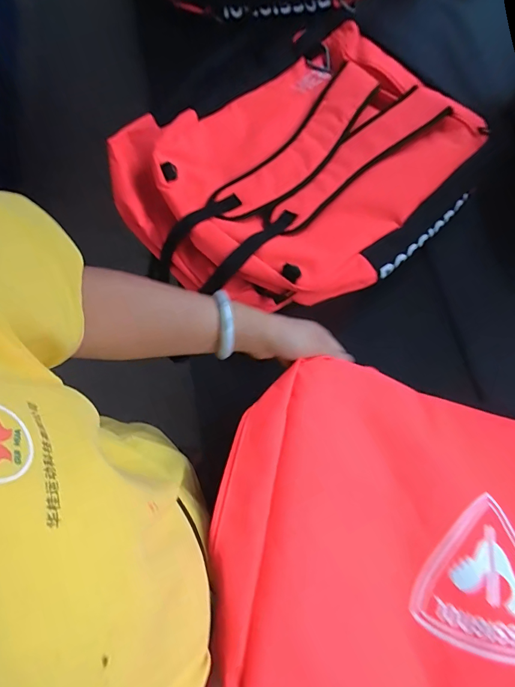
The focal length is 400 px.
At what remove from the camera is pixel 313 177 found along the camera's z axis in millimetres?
646

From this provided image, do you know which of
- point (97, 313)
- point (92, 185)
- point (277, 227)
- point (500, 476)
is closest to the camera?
point (97, 313)

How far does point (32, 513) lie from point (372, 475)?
0.356m

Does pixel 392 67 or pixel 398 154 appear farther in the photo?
pixel 392 67

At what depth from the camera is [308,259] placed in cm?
56.3

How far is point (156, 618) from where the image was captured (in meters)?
0.223

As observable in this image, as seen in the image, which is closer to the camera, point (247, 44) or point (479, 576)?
point (479, 576)

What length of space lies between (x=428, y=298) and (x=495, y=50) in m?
0.777

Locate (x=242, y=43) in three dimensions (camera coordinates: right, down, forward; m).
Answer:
(-0.032, -0.635, 0.838)

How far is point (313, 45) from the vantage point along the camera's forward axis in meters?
0.725

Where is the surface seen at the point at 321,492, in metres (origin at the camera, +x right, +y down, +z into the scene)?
(0.068, 0.159, 0.423)

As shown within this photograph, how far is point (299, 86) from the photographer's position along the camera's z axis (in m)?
0.725

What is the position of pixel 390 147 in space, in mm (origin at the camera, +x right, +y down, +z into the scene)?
(221, -326, 658)

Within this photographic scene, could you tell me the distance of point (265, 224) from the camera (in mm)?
606

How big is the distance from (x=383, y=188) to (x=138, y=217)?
39.4 centimetres

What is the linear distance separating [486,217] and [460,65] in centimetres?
61.5

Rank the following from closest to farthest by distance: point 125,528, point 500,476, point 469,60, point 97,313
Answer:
point 125,528 < point 97,313 < point 500,476 < point 469,60

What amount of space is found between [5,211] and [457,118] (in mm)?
702

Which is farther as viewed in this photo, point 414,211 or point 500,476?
point 414,211

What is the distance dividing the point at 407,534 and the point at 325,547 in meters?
0.088

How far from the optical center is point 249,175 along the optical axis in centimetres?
63.3

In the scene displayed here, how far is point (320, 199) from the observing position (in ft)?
2.072

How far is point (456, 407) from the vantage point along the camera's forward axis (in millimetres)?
472
